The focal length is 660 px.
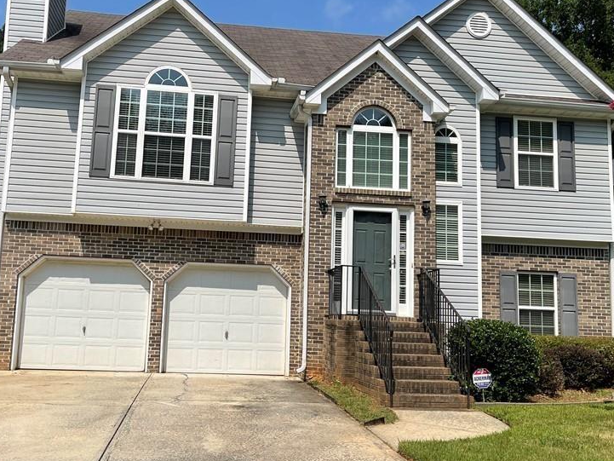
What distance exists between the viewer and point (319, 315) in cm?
1293

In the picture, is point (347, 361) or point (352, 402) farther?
point (347, 361)

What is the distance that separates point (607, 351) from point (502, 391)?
105 inches

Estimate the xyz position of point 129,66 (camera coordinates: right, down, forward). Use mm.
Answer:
(-3580, -3304, 13237)

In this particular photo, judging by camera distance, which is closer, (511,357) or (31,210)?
(511,357)

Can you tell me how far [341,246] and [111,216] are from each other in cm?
454

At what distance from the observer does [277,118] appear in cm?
1425

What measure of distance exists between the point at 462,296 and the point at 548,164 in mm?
3874

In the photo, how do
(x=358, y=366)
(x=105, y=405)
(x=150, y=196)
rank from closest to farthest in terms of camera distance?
(x=105, y=405) < (x=358, y=366) < (x=150, y=196)

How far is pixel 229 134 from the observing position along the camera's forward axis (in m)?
13.4

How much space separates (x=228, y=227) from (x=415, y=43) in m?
5.74

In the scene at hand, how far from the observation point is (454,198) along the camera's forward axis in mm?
14193

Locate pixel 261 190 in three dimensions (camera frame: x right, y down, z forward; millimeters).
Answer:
(-969, -840, 13887)

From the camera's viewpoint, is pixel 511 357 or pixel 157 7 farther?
pixel 157 7

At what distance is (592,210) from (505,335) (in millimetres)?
6005

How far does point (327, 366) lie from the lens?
1261cm

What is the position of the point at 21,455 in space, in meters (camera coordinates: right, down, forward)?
(-2.82, 2.22, 6.44)

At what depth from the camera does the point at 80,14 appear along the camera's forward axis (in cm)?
1703

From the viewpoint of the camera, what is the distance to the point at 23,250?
1309 centimetres

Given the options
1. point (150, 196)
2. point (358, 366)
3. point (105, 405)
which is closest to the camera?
point (105, 405)

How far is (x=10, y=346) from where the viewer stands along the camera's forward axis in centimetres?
1286

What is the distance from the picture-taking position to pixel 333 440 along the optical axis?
24.3ft

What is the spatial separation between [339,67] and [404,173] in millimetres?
2633
